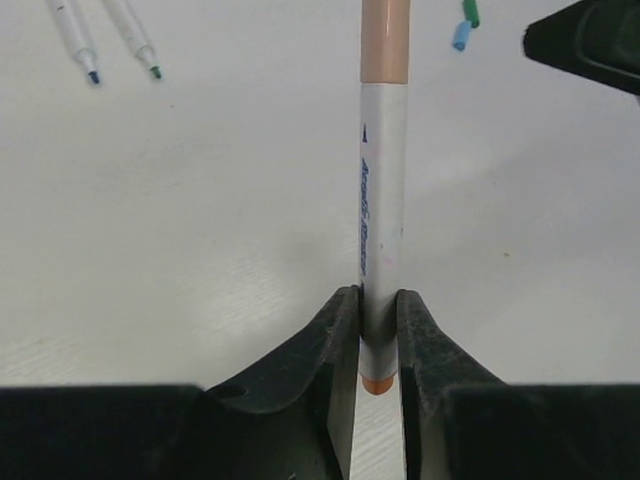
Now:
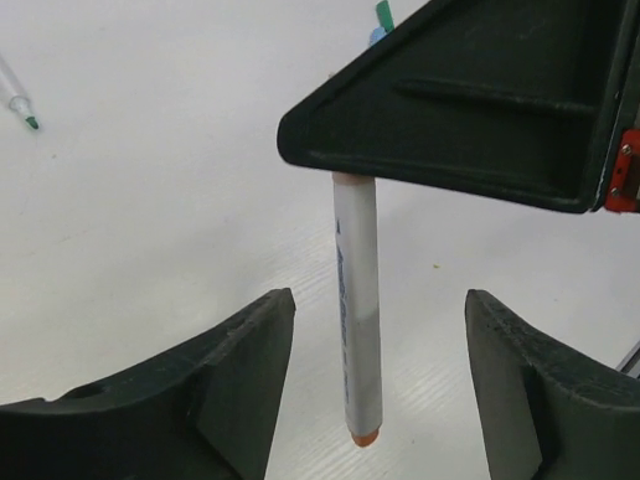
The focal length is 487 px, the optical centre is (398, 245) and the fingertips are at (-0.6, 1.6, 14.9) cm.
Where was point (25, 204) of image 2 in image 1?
[145, 146]
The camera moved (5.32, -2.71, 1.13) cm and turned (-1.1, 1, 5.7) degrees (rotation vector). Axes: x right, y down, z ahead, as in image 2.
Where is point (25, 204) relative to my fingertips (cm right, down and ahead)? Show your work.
Match in image 1: (145, 146)
Lens distortion: small
Without the rotation = (145, 146) rotated by (1.1, -1, -5.7) degrees = (124, 162)
Parallax in x = 124 - 25 = 99 px
Pixels from centre = 124 - 398 = -274 px
Depth = (focal length · move right - pixels from centre · move ahead) / parallax = (487 · 5.32 - (-274) · 1.13) / 99 = (2590.84 - (-309.62)) / 99 = 2900.46 / 99 = 29.3 cm
Right of the camera ≈ -22.7 cm
Down from the camera ≈ -2.5 cm
From the fingertips = (right, down, depth) - fingertips = (-22.7, -2.5, 29.3) - (-0.6, 1.6, 14.9) = (-22.1, -4.1, 14.4) cm
Between the fingers? no
